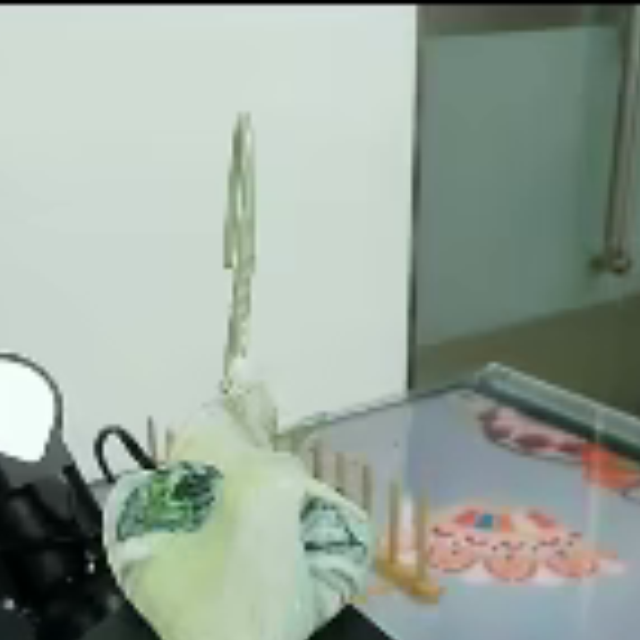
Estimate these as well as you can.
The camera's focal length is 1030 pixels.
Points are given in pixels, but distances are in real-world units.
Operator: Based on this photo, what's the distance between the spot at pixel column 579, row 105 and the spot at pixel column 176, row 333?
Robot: 108.3 centimeters
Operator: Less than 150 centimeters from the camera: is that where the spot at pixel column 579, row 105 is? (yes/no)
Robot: no
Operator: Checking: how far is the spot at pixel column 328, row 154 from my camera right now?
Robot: 139.0 centimeters
